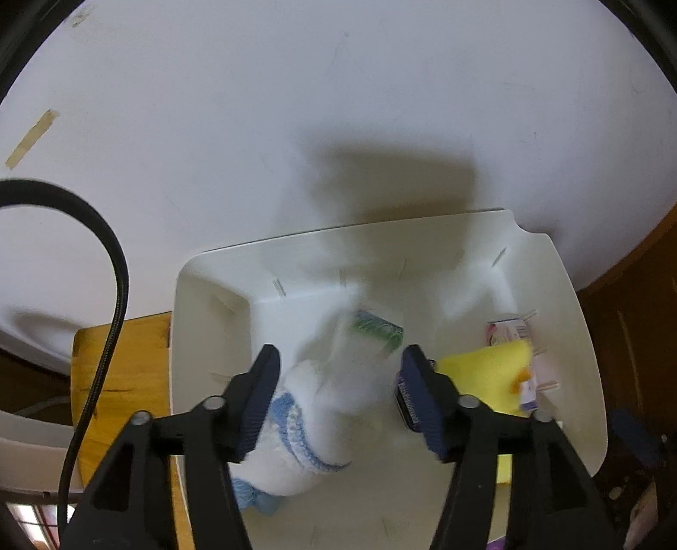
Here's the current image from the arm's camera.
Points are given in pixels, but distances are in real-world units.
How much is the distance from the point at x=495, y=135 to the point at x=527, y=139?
1.4 inches
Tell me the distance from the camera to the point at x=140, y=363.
7.9 inches
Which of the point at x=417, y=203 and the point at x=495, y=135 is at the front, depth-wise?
The point at x=495, y=135
